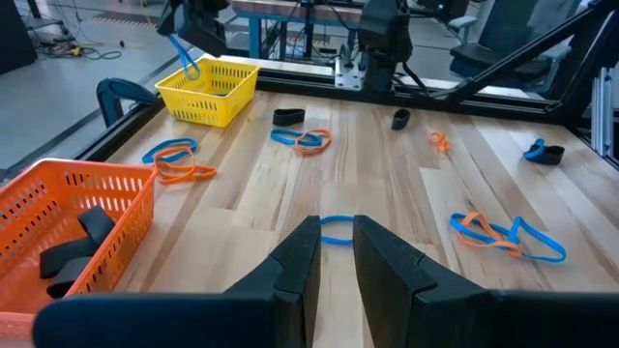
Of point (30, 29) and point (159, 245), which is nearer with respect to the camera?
point (159, 245)

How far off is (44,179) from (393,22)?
50.4 centimetres

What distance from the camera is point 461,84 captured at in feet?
1.902

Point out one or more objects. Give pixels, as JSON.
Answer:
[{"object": "blue rubber band", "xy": [187, 66]}]

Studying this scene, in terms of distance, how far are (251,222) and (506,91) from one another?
2.126ft

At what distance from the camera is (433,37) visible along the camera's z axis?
13.461 feet

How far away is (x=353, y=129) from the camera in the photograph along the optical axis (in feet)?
1.685

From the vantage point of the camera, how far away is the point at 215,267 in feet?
0.926

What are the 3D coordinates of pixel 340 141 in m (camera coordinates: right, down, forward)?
(0.045, -0.053, 0.479)

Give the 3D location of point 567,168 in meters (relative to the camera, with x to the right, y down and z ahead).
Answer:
(0.387, -0.012, 0.468)

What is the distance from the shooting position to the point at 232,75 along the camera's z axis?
1.868 feet

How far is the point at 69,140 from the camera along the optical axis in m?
1.912

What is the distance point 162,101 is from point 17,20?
10.906 feet

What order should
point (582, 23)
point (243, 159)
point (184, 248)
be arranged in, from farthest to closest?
point (582, 23)
point (243, 159)
point (184, 248)

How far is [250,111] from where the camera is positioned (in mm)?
531

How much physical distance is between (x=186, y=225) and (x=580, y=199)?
1.611ft

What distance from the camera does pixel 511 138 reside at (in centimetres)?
52.9

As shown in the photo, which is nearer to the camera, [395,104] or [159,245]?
[159,245]
